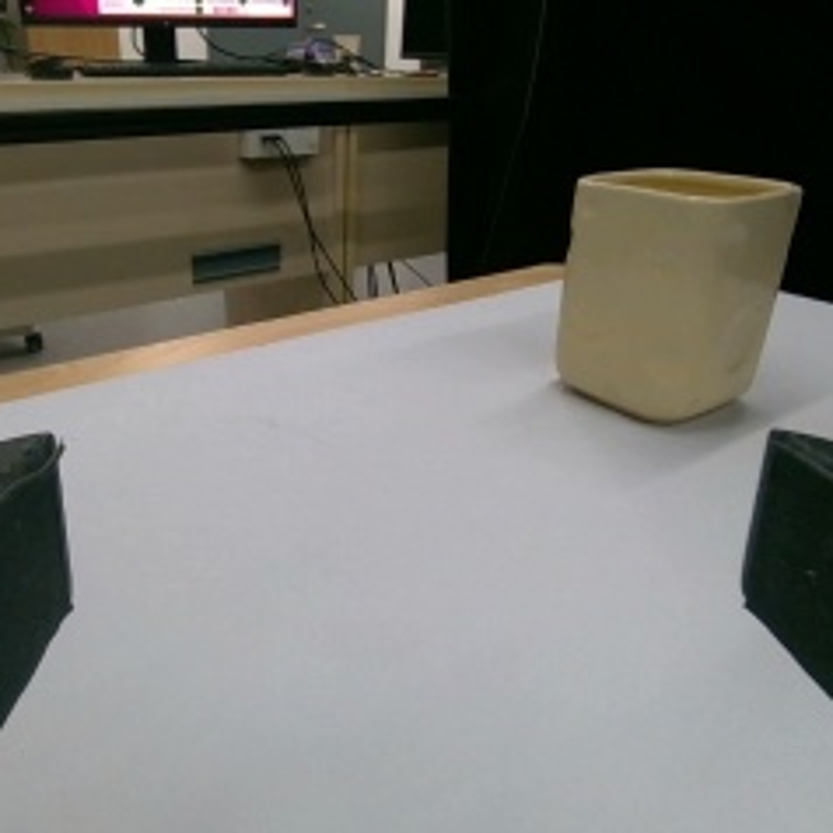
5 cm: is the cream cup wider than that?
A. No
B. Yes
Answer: B
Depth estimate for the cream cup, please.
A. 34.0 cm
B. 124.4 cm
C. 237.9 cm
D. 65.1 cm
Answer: A
